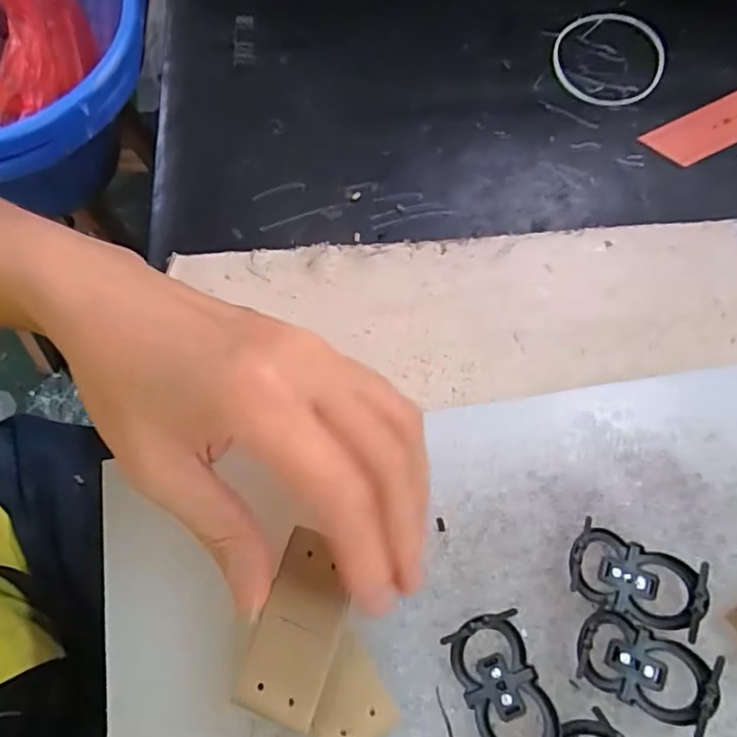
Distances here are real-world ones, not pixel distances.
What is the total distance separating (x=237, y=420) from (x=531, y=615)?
0.447 feet

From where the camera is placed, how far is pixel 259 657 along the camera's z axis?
0.186 meters

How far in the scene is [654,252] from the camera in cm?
31.2

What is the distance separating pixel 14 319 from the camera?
20.0cm

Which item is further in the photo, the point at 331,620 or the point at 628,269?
the point at 628,269

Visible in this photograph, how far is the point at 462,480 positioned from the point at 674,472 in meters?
0.085

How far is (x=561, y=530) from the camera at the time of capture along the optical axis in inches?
8.93

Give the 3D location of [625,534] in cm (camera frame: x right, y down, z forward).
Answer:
(9.8, 6.4, 22.6)

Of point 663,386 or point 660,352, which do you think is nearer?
point 663,386

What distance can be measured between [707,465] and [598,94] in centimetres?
25.3

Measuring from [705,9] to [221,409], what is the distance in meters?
0.428

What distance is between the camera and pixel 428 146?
1.183 ft

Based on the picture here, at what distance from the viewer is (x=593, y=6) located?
16.28 inches

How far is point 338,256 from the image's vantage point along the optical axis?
0.971 ft

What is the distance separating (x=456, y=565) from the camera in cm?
22.0

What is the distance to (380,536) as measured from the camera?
0.166 meters

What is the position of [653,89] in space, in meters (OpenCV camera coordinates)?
(0.174, -0.171, 0.385)

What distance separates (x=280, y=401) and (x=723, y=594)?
185 mm

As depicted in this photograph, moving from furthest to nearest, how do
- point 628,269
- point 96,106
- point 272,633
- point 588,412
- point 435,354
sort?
point 96,106
point 628,269
point 435,354
point 588,412
point 272,633

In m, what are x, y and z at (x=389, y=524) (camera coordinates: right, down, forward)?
(0.006, 0.047, 0.170)

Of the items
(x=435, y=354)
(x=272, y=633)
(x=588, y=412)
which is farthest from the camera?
(x=435, y=354)

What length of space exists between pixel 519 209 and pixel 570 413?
0.476 ft

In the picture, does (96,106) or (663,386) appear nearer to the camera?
(663,386)
